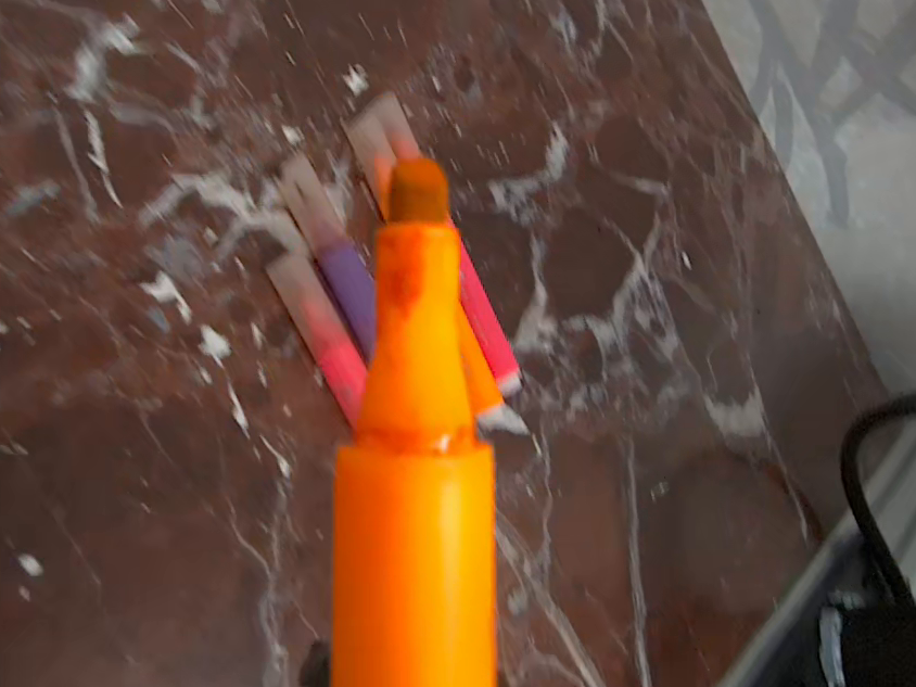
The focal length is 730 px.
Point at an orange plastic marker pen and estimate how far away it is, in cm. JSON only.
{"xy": [414, 561], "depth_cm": 6.2}
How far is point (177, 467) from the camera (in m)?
0.23
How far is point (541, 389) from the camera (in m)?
0.34
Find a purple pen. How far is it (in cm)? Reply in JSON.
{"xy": [348, 281], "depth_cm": 28.3}
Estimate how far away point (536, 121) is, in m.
0.41
